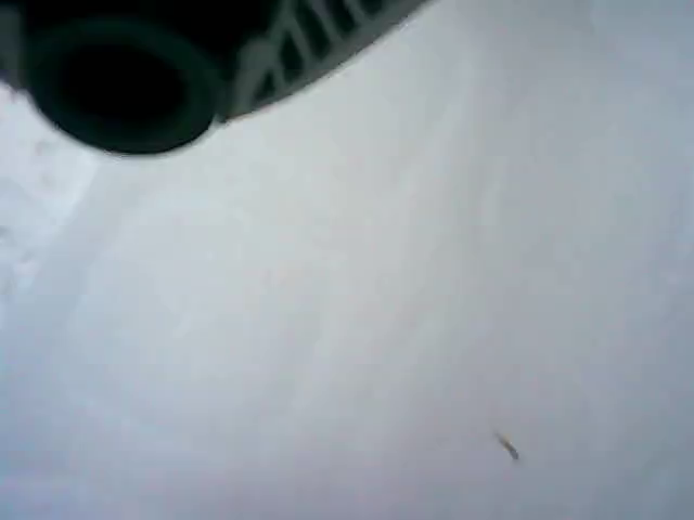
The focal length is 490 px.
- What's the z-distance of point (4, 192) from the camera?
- 23.9 cm from the camera.
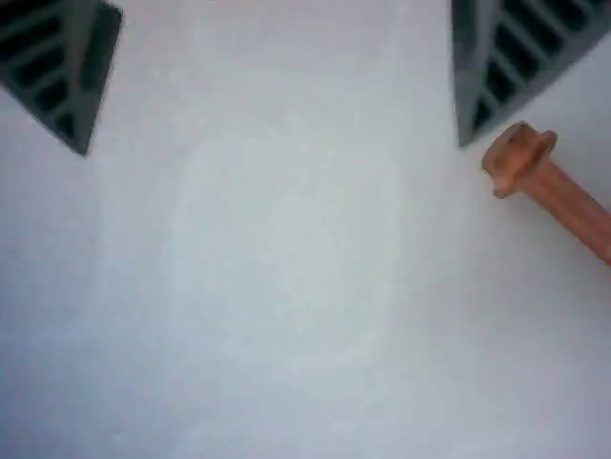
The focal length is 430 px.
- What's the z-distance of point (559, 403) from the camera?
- 19.5 cm from the camera.
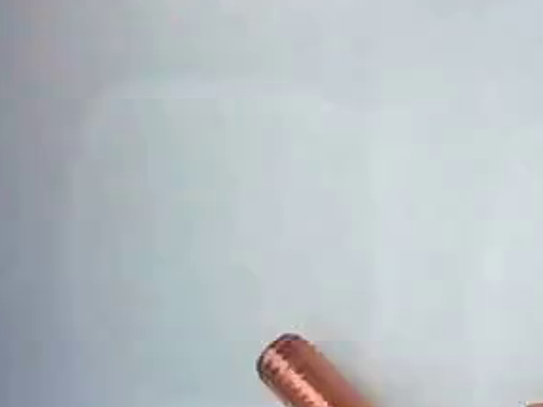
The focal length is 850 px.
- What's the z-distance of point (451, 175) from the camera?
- 19.8 cm from the camera.
